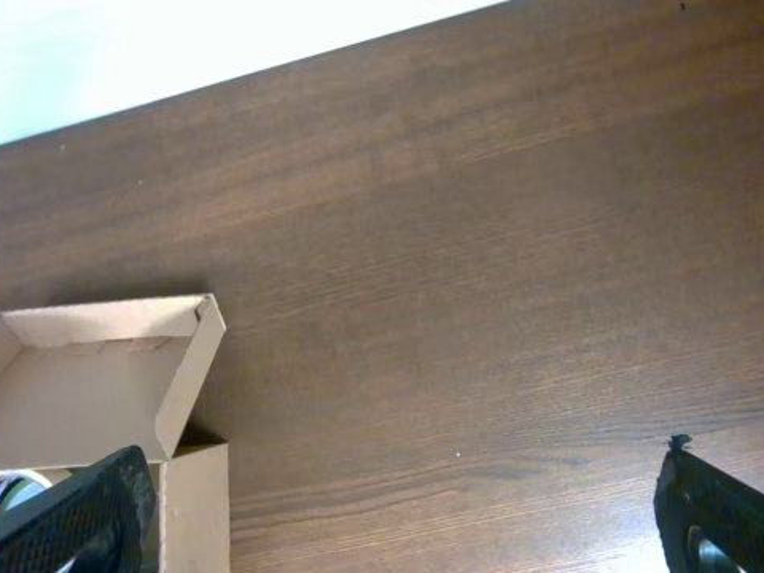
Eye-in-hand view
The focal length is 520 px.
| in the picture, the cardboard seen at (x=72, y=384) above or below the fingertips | above |
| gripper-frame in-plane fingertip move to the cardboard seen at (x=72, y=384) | 276 millimeters to the left, 178 millimeters down |
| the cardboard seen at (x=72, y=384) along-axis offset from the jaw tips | 275 millimeters |
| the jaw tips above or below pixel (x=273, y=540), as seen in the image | above |
